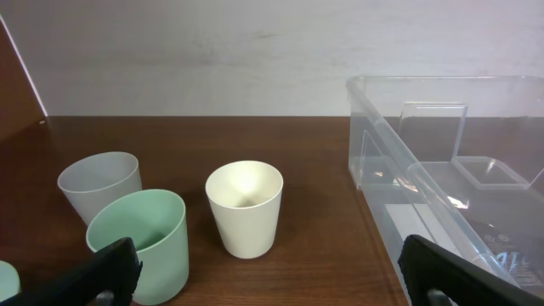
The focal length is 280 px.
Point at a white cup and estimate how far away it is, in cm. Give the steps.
Location: (244, 184)
Opposite edges: (244, 161), (244, 257)
Apparent size = 257 − 161 = 96 px
Real size ≈ 10.3 cm
Depth = focal length × real size ÷ apparent size = 280 × 10.3 ÷ 96 = 30.0 cm
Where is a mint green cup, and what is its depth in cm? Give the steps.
Location: (142, 217)
Opposite edges: (116, 200), (185, 282)
Apparent size = √((185 − 116)² + (282 − 200)²) = 107 px
Real size ≈ 10.0 cm
Depth = focal length × real size ÷ apparent size = 280 × 10.0 ÷ 107 = 26.2 cm
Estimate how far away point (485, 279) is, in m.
0.063
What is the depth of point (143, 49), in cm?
57.2
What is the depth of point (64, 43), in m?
0.572
